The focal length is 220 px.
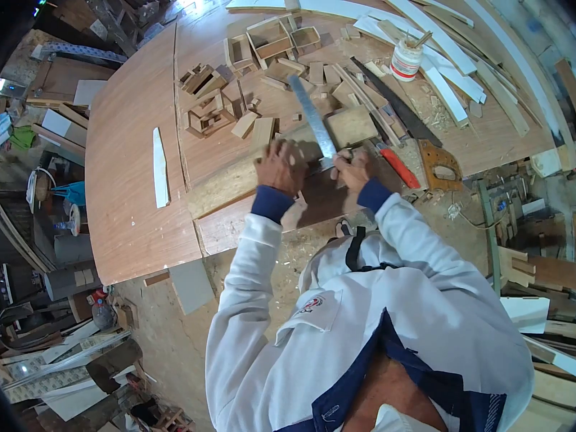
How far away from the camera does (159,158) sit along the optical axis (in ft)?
2.22

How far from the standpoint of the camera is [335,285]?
35.5 centimetres

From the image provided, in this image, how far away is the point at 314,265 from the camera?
0.49 metres

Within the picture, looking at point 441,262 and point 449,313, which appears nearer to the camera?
point 449,313

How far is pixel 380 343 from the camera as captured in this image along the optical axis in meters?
0.18

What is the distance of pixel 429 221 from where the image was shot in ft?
3.80

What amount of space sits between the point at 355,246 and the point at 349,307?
0.608ft

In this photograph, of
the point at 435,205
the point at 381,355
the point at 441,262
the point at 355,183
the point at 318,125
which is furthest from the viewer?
the point at 435,205

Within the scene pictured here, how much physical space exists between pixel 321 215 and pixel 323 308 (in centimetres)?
29.9

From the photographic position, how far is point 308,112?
463mm

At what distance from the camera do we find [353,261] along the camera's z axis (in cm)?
38.9

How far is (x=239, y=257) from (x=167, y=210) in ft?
1.44

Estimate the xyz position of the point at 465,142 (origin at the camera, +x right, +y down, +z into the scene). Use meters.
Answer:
(0.493, -0.215, 0.449)

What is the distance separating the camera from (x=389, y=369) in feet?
0.50

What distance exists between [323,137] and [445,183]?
33.3cm

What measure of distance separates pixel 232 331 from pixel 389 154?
0.51 m

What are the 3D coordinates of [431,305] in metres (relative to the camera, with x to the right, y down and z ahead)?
(0.173, 0.108, 0.210)

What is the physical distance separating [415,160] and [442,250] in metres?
0.28

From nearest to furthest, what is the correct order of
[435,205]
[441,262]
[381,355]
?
[381,355], [441,262], [435,205]

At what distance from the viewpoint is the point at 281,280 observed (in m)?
1.36

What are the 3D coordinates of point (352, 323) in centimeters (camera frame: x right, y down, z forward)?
(7.8, 13.2, 24.3)

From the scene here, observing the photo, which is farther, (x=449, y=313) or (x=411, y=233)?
(x=411, y=233)
